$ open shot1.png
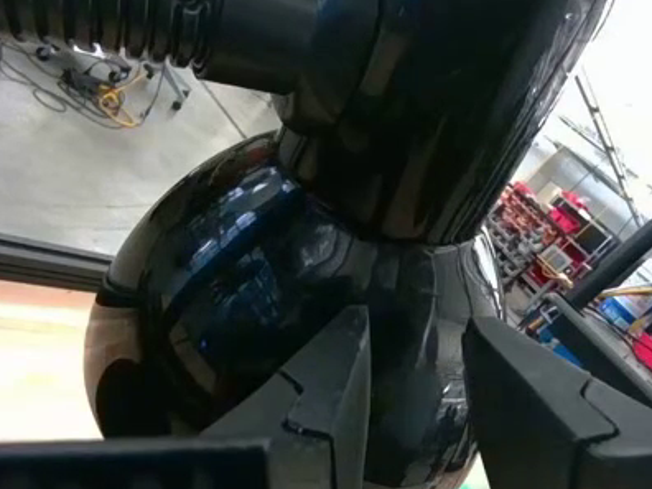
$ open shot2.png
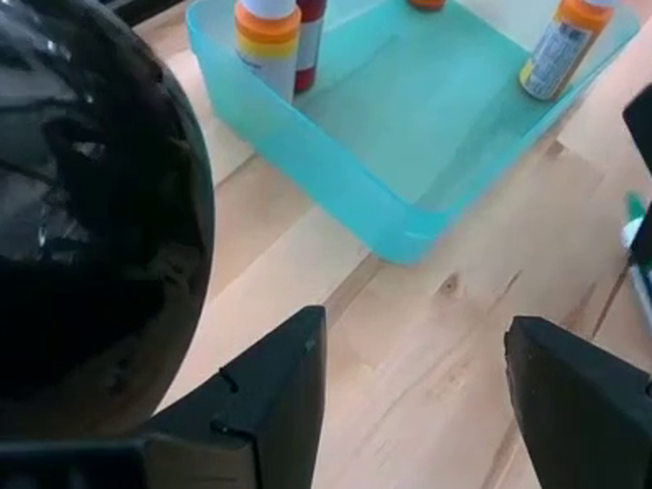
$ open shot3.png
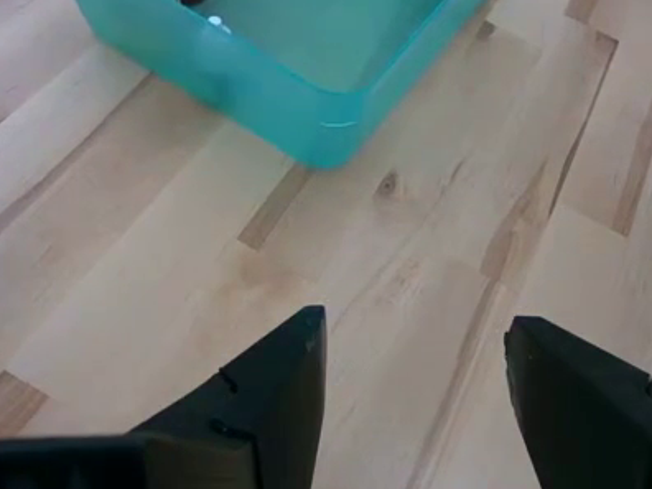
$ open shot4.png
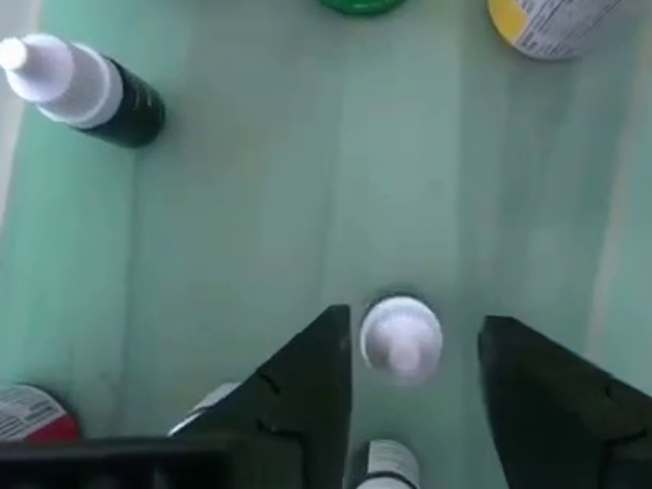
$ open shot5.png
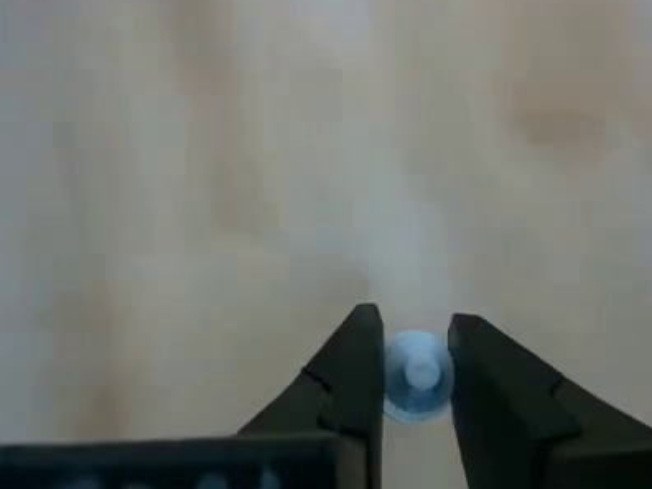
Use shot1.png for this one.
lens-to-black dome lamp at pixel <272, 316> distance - 4.2 inches
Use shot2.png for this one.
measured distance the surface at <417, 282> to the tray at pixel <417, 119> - 4.9 inches
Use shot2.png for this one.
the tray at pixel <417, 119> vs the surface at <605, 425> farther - The tray at pixel <417, 119>
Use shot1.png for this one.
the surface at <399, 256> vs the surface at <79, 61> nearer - The surface at <399, 256>
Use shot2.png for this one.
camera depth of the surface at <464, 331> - 11.3 inches
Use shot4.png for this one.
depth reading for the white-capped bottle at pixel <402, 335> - 3.9 inches
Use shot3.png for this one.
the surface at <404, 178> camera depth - 11.0 inches
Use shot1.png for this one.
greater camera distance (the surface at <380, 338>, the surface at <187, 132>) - The surface at <187, 132>
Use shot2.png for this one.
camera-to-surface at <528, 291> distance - 12.0 inches
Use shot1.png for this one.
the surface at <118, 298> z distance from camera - 4.8 inches
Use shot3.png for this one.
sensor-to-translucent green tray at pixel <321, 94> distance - 8.6 inches
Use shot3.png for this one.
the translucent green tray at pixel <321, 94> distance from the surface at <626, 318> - 7.2 inches
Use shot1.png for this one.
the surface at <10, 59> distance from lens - 99.7 inches
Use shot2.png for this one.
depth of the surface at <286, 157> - 12.0 inches
